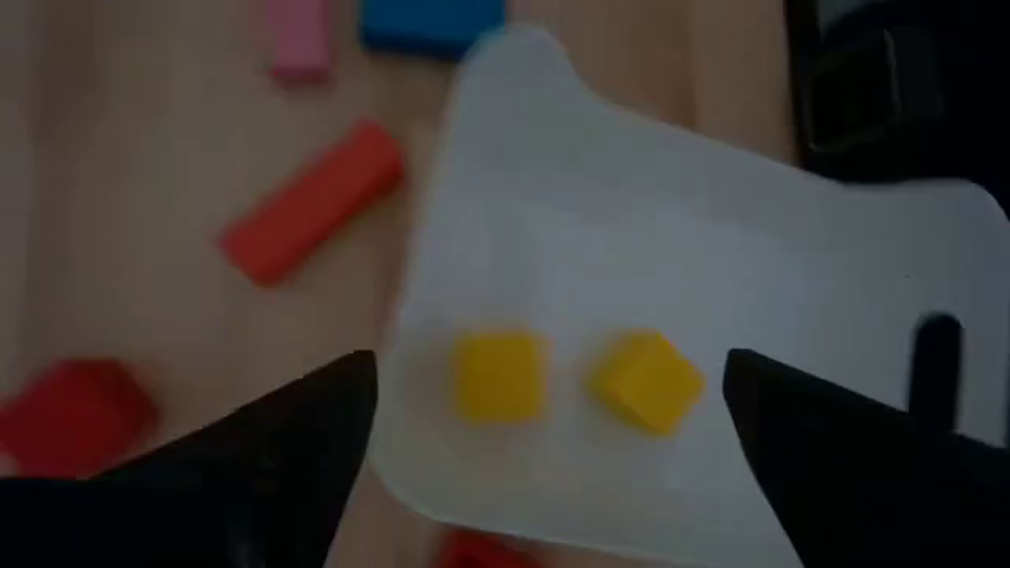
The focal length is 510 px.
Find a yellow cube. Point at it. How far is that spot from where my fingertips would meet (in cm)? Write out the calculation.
Where the fingertips would meet: at (555, 378), depth: about 11.0 cm
Yellow cube: at (647, 384), depth: about 19.7 cm
Forward = object depth - fingertip depth = 19.7 - 11.0 = 8.7 cm
Right of the fingertips: about 4.4 cm
Down from the fingertips: about 1.8 cm
Distance = sqrt(forward^2 + right^2 + down^2) = sqrt(8.7^2 + 4.4^2 + 1.8^2) = 9.9 cm
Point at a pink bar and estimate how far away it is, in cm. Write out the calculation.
Position in the image: (292, 70)
Edge pixels: (272, 42), (327, 40)
Span in the image = sqrt((327 - 272)^2 + (42 - 40)^2) = 55 px
Physical span: about 2.2 cm
Distance = focal length * physical span / span in the image = 510 * 2.2 / 55 = 20.4 cm
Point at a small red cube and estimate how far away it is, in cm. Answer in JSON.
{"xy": [79, 418], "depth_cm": 16.1}
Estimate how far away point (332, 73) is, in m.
0.219
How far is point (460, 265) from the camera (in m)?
0.215
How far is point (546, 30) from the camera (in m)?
0.240
